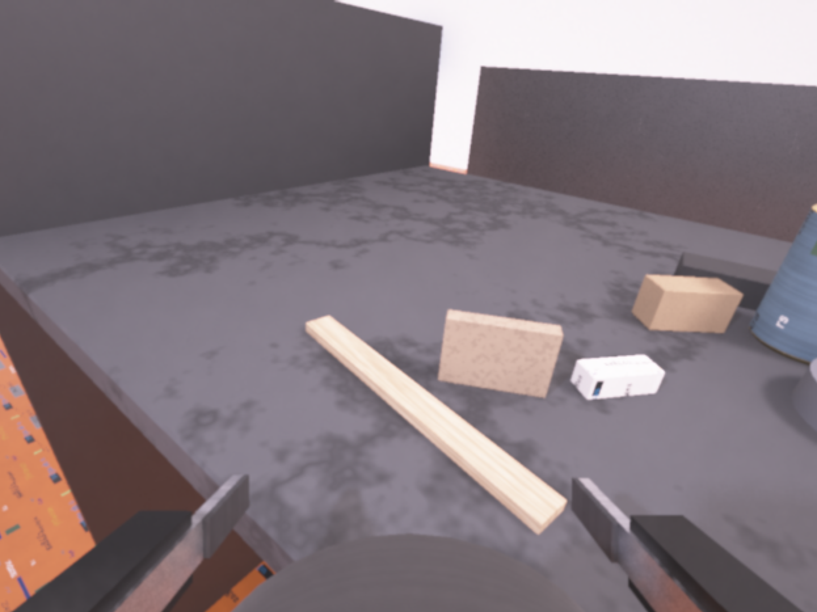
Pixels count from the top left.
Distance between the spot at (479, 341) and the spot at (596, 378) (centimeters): 7.6
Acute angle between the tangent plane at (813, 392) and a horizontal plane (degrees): 90
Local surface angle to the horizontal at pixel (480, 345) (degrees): 90
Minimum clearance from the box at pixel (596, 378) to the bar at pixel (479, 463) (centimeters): 8.4
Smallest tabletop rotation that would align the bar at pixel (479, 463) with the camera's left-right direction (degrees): 49
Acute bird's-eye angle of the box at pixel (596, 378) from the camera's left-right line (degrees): 12
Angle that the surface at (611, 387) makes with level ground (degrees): 90
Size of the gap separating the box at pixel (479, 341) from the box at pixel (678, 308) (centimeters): 14.1
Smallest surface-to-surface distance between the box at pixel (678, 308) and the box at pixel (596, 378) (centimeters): 7.8
